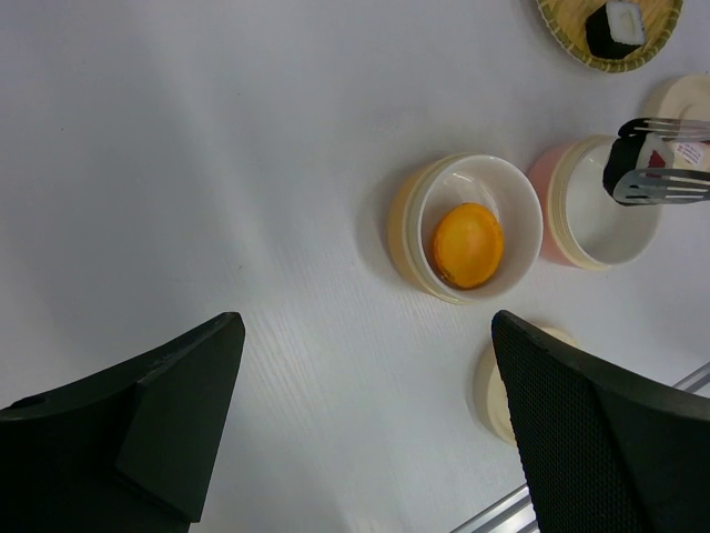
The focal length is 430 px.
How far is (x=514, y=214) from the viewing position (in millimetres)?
350

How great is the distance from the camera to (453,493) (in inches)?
15.60

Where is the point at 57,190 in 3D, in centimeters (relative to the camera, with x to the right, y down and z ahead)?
(-19.5, -4.9, 27.5)

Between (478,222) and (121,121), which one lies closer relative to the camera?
(121,121)

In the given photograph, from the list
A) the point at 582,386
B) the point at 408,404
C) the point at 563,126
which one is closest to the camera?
the point at 582,386

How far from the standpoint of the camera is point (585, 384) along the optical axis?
0.280 feet

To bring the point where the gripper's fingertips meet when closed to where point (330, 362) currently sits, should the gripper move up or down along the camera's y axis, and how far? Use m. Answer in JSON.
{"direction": "down", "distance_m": 0.057}

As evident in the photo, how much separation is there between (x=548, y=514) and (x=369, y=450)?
0.280m

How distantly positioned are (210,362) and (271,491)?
10.47 inches

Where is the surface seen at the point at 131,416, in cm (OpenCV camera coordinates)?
(-4.4, 2.9, 8.2)

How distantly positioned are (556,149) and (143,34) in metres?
0.332

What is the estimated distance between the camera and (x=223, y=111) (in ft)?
0.998

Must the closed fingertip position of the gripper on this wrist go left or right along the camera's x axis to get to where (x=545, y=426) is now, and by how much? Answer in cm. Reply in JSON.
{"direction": "right", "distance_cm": 4.4}

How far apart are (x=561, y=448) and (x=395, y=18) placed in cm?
34.0

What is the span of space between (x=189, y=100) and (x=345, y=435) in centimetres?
28.1

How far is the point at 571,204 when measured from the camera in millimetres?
400

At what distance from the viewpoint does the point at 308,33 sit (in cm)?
31.9

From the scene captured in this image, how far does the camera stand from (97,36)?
275 mm

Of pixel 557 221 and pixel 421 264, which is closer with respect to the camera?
pixel 421 264

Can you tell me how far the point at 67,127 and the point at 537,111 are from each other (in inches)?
14.59

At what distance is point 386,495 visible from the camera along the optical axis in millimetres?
374

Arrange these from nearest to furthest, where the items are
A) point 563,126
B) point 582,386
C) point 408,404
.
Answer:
1. point 582,386
2. point 408,404
3. point 563,126

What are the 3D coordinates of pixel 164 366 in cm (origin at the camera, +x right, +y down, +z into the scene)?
(-4.4, 2.2, 9.6)

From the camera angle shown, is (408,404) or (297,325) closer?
(297,325)

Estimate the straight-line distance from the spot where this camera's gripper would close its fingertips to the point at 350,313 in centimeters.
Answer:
20.0

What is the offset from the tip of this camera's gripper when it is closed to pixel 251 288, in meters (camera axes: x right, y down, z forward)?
(-0.082, -0.004, 0.171)

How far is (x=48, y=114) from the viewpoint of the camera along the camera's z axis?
270 mm
